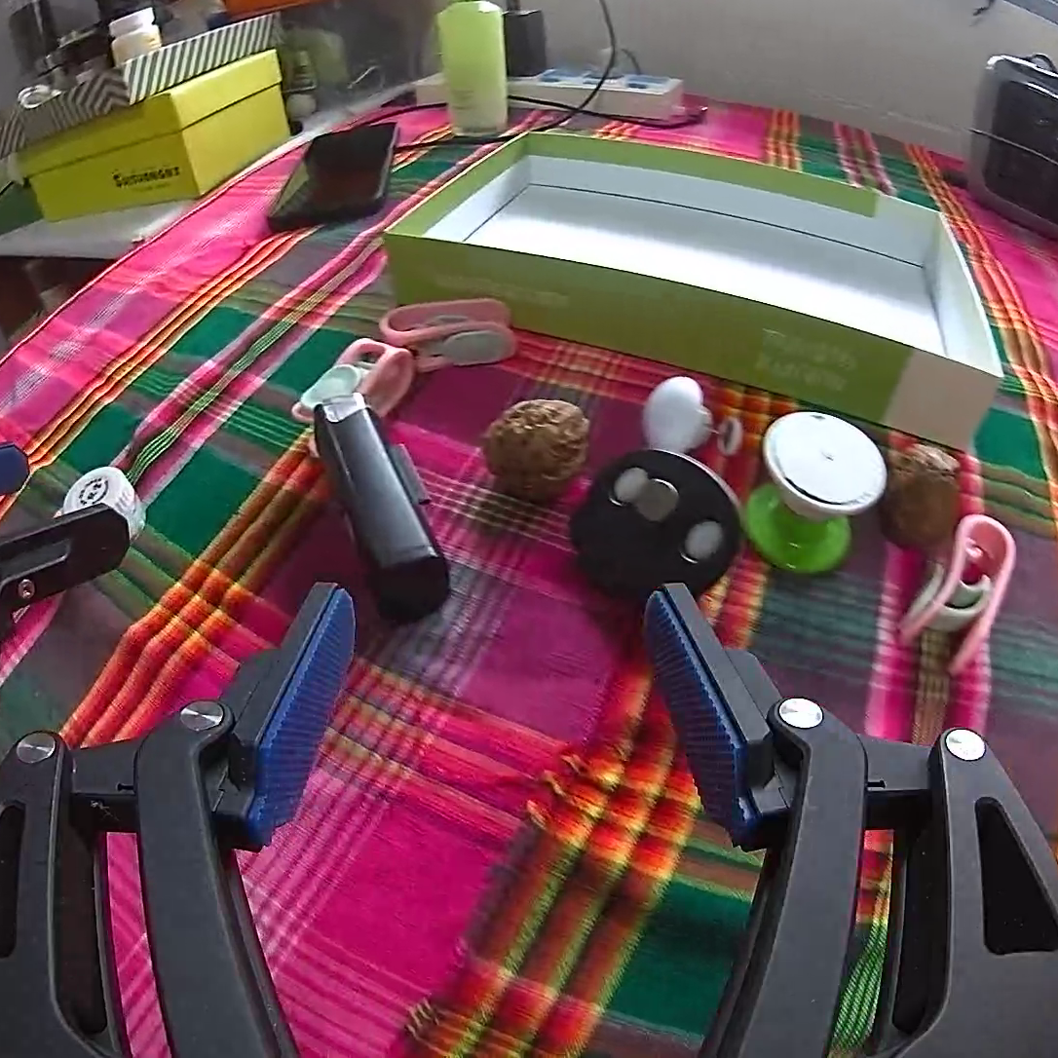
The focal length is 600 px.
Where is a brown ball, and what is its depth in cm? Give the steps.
Position in the image: (537, 447)
Endpoints: (520, 500), (547, 398)
Span in the image = √((547 − 520)² + (500 − 398)²) = 106 px
Actual span ≈ 2.9 cm
Distance = focal length × actual span ÷ span in the image = 600 × 2.9 ÷ 106 = 16.4 cm
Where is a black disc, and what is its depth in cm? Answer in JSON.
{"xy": [655, 538], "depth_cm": 14.4}
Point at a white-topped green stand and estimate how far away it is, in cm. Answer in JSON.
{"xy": [815, 495], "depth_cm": 13.0}
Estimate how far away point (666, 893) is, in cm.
9.7
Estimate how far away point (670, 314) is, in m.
0.197
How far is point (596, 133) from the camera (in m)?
0.414
